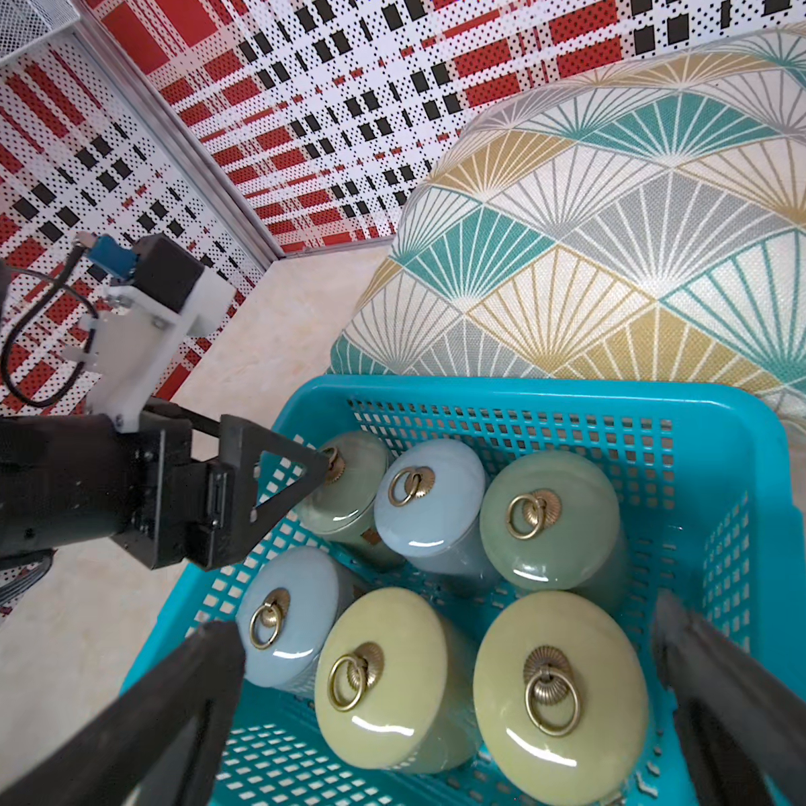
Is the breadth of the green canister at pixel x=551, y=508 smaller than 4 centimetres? no
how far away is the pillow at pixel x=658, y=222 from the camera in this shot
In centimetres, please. The pillow at pixel x=658, y=222 sits about 26.4 centimetres away.
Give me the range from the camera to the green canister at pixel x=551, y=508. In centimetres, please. That's 25.3 centimetres.
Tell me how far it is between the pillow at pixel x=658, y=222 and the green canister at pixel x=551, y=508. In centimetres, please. About 16.7 centimetres.
